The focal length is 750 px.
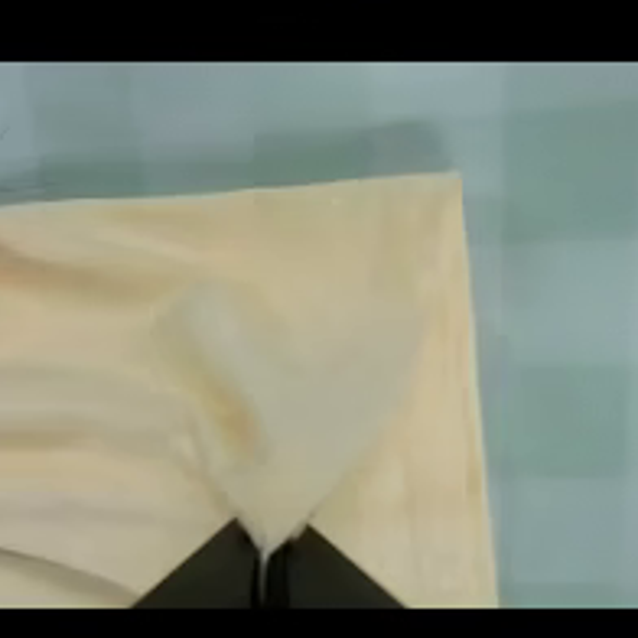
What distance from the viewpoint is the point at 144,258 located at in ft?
0.827

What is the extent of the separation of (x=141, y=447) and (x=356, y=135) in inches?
5.13

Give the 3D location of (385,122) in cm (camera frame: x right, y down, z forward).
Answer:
(2.1, -6.4, 25.1)

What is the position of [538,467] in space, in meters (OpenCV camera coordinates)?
(0.079, 0.054, 0.273)

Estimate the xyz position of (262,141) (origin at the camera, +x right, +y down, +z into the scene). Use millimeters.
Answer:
(-20, -60, 257)

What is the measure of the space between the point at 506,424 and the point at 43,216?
0.583ft

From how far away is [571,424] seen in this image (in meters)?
0.268

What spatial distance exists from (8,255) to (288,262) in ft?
0.318

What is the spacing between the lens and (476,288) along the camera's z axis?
26.0 cm

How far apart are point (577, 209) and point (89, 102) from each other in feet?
0.551

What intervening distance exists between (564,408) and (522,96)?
106 millimetres

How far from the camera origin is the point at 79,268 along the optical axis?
0.828 ft

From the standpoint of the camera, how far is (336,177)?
0.257 m

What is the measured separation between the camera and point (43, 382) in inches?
10.07

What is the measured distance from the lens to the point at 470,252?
10.16 inches

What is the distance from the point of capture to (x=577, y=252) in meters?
0.254

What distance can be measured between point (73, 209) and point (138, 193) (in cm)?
2.4

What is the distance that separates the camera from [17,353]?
10.07 inches
